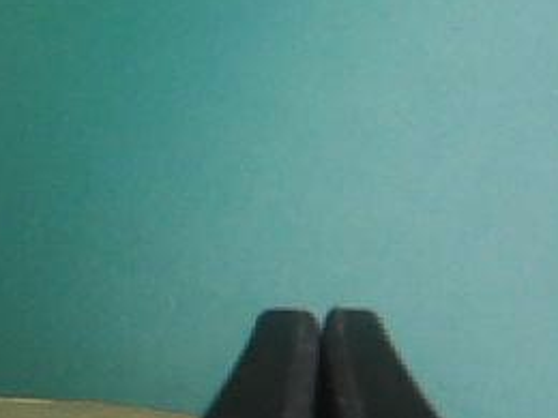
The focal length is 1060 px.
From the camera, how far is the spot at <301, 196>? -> 0.309 meters.
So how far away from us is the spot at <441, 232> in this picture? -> 0.305 meters.
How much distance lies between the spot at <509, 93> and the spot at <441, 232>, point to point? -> 0.046 meters.
